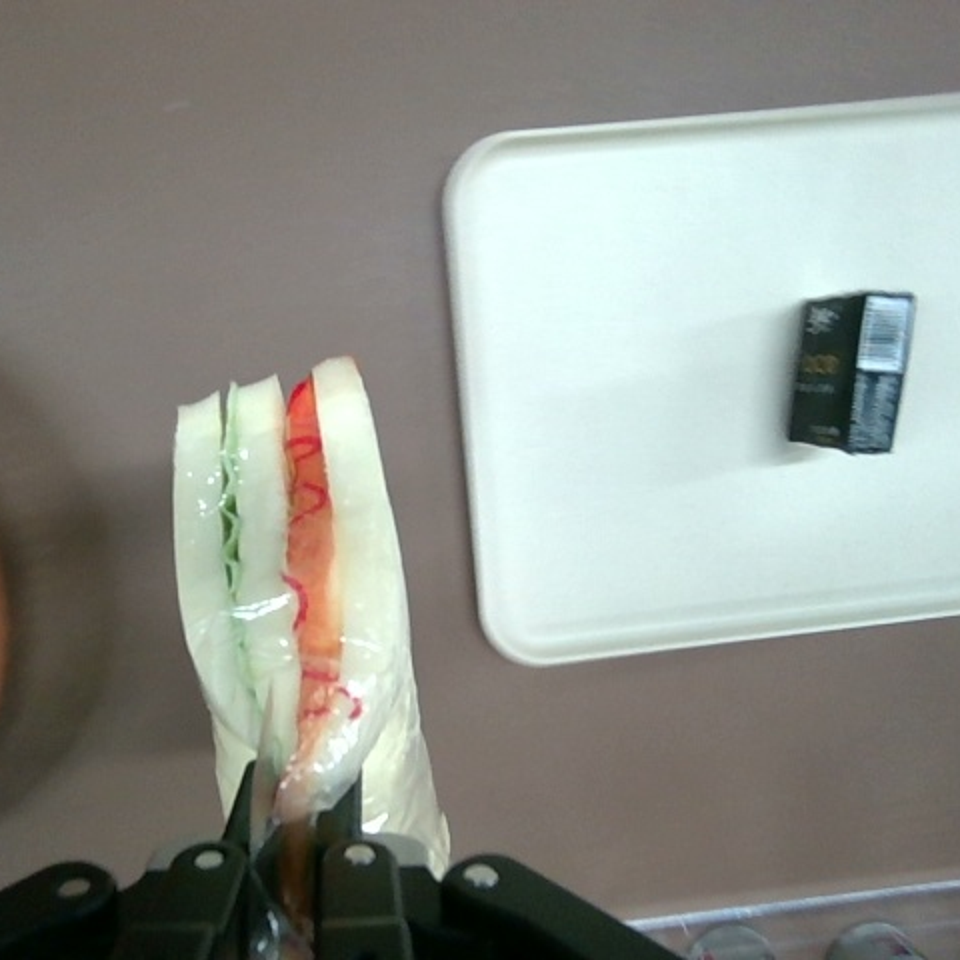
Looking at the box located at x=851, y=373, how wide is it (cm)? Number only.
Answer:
4.8
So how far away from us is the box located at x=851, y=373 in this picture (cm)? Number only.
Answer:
35.1
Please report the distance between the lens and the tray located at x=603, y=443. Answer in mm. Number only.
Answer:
398
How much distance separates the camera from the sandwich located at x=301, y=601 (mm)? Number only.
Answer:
151
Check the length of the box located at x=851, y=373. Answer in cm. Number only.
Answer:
7.0
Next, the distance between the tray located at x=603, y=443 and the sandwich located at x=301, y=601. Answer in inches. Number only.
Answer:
11.0
